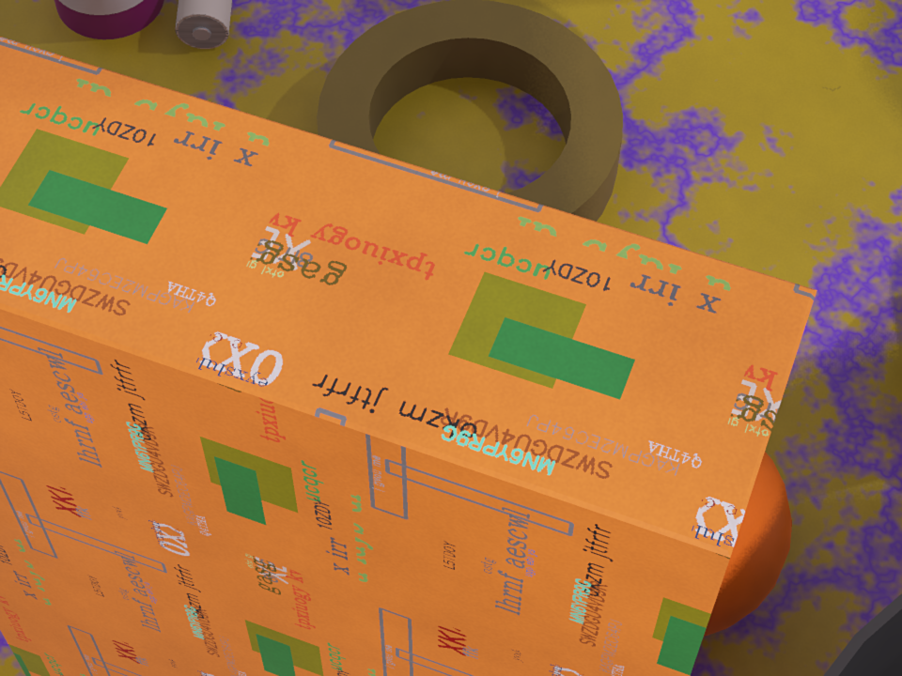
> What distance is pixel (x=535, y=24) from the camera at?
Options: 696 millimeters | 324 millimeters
696 millimeters
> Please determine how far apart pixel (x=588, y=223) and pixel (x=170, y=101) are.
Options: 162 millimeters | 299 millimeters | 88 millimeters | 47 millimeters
88 millimeters
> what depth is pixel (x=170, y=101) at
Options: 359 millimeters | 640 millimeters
359 millimeters
